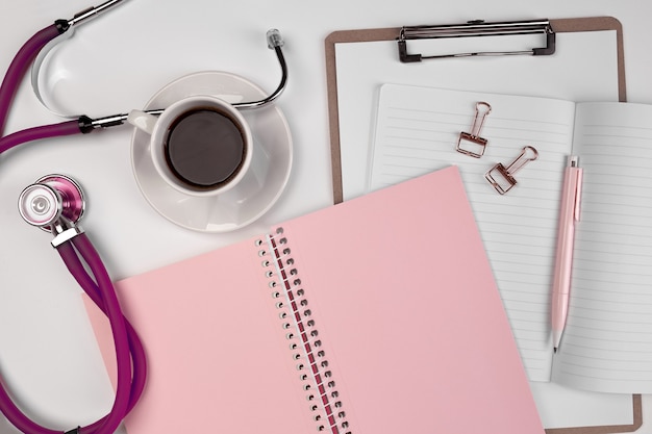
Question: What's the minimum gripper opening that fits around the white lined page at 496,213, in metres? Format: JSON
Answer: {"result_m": 0.15}

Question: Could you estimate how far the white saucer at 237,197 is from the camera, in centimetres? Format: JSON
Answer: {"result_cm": 66}

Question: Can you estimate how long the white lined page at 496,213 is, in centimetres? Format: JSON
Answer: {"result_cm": 24}

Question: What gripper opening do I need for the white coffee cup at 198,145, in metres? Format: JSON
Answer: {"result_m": 0.07}

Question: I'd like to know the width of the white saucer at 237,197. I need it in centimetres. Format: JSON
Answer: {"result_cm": 12}

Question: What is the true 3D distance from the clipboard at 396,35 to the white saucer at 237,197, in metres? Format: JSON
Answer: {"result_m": 0.17}

